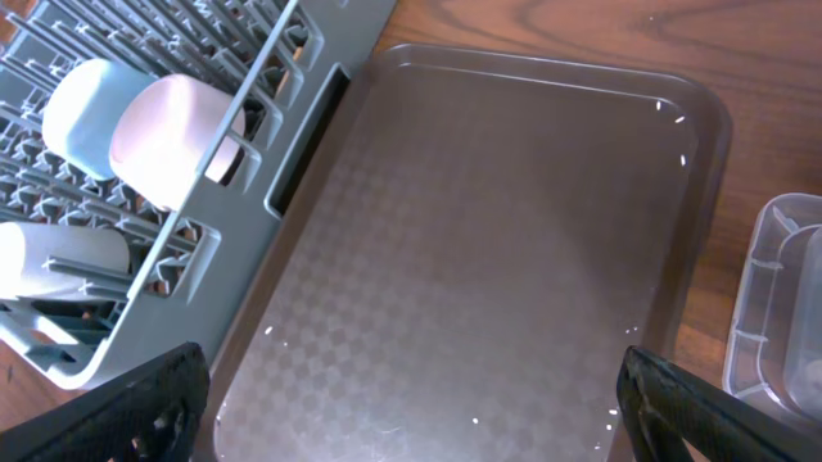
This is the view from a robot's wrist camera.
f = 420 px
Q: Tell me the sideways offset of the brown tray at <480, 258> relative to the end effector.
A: Roughly 53 millimeters right.
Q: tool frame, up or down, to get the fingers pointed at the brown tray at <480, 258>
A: Move the gripper down.
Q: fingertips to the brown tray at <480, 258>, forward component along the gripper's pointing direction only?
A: It's 201 millimeters.
